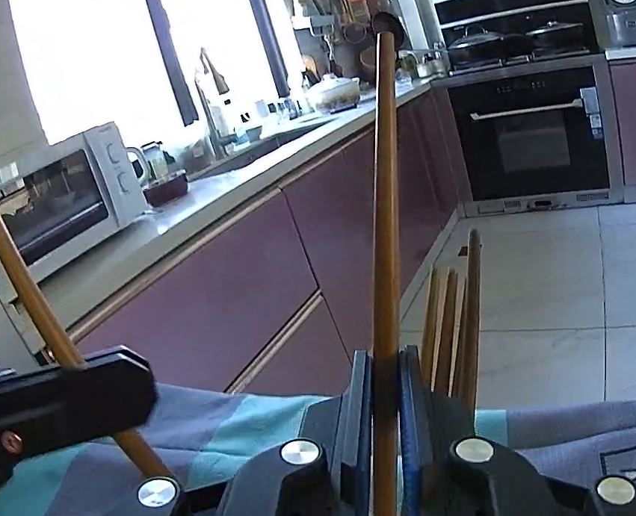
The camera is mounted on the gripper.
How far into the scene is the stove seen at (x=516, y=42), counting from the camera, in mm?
1978 mm
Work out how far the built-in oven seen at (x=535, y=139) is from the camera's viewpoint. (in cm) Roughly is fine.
207 cm
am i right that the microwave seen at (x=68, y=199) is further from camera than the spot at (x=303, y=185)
nope
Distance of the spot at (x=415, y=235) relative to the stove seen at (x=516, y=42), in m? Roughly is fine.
1.15 m
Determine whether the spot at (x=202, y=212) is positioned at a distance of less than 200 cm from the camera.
yep
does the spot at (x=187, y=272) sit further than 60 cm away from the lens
yep
